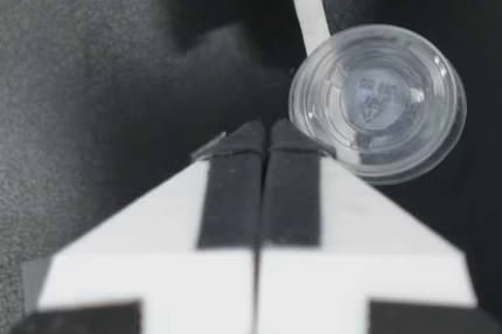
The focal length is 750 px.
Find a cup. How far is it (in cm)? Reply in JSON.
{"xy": [378, 101], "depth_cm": 21.4}
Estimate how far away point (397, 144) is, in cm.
21.1
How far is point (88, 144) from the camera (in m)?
0.261
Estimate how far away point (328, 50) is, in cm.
22.1
